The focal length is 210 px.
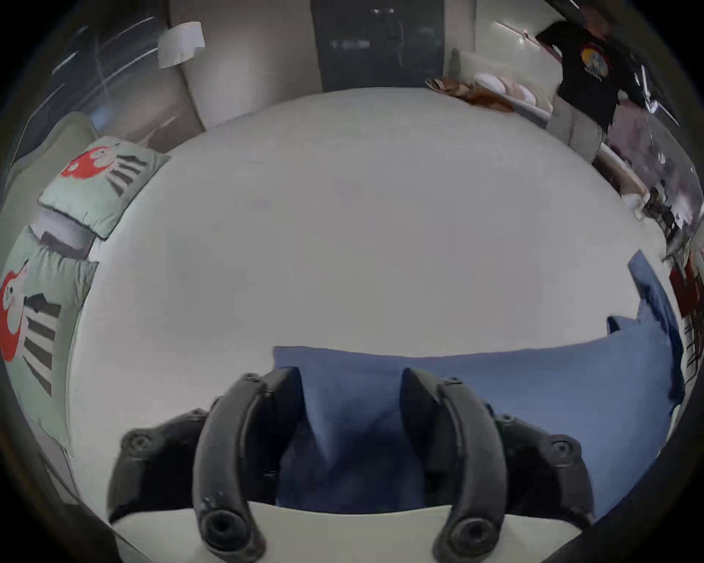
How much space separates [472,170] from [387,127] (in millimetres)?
187

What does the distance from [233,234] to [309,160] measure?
0.476 feet

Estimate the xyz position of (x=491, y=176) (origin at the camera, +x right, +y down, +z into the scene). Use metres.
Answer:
(0.178, -0.134, 0.208)

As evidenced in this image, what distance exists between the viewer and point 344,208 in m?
0.186

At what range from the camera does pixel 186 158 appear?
16.08 inches

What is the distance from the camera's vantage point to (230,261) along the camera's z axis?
0.168m

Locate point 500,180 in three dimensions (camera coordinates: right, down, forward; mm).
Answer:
(191, -130, 205)

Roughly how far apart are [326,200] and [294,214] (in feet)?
0.112

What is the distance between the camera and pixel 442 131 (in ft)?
0.953

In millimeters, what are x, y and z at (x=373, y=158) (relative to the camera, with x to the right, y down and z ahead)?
(26, -156, 235)

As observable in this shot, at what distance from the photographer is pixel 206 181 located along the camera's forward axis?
0.269 m

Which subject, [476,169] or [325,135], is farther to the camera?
[325,135]

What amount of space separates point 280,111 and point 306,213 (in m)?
0.589

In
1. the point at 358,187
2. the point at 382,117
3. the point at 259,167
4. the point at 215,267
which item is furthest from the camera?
the point at 382,117

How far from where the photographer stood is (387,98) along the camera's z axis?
1.549 feet

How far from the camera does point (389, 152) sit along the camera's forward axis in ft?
0.800

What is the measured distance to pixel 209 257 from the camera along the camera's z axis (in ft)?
0.573

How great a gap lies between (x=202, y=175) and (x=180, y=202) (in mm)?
78

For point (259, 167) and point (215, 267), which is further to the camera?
point (259, 167)

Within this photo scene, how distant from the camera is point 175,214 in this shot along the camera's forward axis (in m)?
0.232

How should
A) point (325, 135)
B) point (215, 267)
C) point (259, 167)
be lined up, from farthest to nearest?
point (325, 135)
point (259, 167)
point (215, 267)

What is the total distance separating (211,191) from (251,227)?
150 mm

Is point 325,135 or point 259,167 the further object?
point 325,135
